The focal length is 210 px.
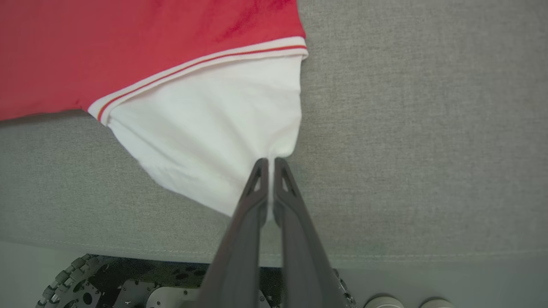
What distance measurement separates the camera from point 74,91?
17.3 cm

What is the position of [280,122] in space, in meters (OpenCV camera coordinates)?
(0.005, -0.019, 0.137)

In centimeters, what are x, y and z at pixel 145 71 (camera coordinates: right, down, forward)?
(-9.8, -6.2, 15.9)

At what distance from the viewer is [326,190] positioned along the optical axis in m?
0.16

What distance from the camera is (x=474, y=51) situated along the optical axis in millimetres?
145

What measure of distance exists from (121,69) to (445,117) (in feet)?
0.82

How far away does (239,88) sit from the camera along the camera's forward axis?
0.15 m

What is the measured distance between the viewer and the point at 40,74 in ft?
0.59

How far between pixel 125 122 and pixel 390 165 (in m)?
0.20

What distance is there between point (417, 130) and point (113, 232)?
0.27 meters

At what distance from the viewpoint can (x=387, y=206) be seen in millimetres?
156

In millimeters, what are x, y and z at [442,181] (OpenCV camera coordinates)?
(123, 22, 149)

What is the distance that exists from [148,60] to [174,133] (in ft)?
0.22

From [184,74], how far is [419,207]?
19.8 centimetres

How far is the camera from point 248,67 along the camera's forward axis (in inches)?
5.91

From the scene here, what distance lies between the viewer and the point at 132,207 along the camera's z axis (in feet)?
0.60

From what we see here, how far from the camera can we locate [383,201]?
0.16 meters

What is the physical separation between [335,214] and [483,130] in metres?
0.12
